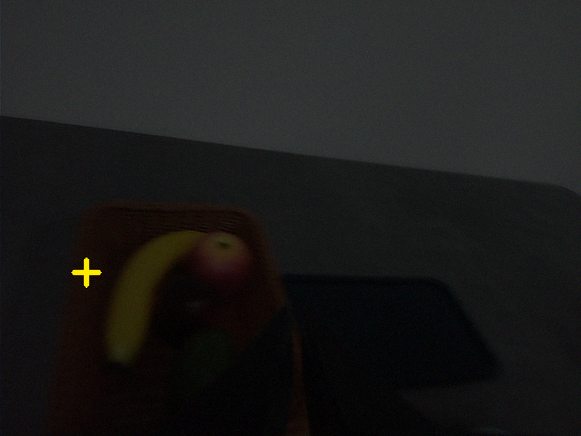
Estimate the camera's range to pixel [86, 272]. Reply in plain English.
Approximately 38.5 cm.
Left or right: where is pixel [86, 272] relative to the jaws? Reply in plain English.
Left, as far as I can tell.
